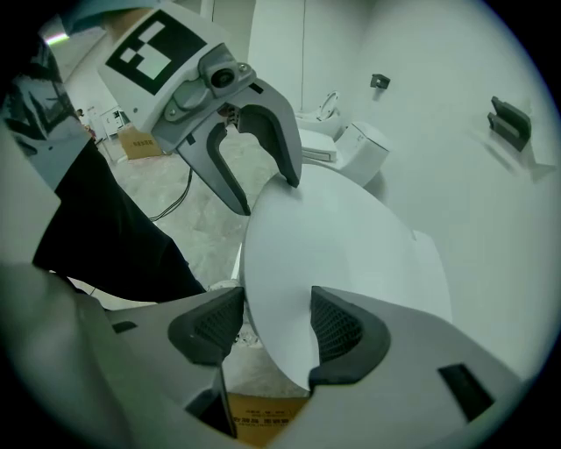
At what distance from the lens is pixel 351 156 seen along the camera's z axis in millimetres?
640

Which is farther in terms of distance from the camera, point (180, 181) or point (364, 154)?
point (180, 181)

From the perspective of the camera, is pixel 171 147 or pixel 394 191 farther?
pixel 394 191

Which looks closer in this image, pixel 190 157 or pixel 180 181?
pixel 190 157

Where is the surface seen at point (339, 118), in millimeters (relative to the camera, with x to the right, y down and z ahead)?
(681, -1164, 1177)

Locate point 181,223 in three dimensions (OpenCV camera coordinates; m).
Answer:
(-0.652, -0.002, 0.778)

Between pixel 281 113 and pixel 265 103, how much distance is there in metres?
0.018

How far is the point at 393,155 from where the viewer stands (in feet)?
2.230

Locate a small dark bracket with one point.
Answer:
[511,122]

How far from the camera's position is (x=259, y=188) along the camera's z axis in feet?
3.401

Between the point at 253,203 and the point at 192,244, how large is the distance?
49.4cm

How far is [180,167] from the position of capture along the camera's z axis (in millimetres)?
1053

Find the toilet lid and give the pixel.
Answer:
(343, 255)

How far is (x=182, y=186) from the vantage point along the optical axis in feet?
3.068

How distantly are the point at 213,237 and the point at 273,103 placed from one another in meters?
0.797

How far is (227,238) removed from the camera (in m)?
0.775

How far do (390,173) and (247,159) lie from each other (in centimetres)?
123.5

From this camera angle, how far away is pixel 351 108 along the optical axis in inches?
47.47

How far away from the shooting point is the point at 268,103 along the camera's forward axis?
0.098 m
